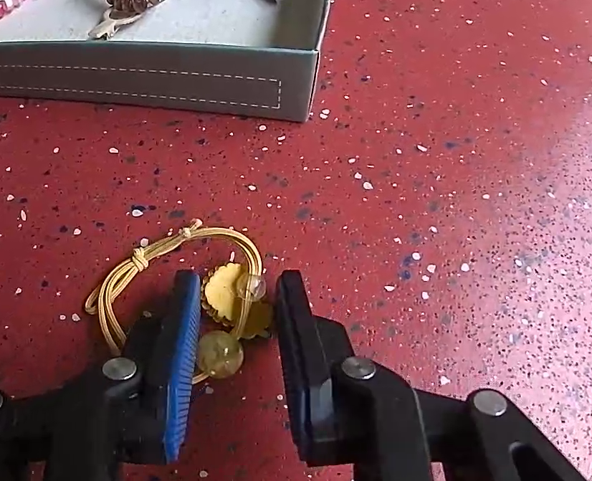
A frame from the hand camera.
(1) Estimate depth: point (164, 183). Give it in metres. Roughly is fine.
Solution: 0.15 m.
(2) Tell me how far into the scene point (120, 407) sits, measured from the camera. Give it in metres. Roughly is fine.
Solution: 0.07 m.
(3) How long would a straight line from point (162, 152) to point (116, 245) be? Give it in metres. Roughly is fine.
Solution: 0.04 m.
(4) Please report the distance between the lens and point (228, 410). Give it in metres. Roughly is fine.
Solution: 0.12 m.
(5) Length of the straight line joining point (252, 411) and point (60, 69)? Give it in metres. Roughly is fine.
Solution: 0.14 m.
(6) depth check: point (252, 411) vs point (162, 152), which is farther
Solution: Point (162, 152).
(7) Is point (60, 69) less than 0.2 m out from the lens?
Solution: Yes.
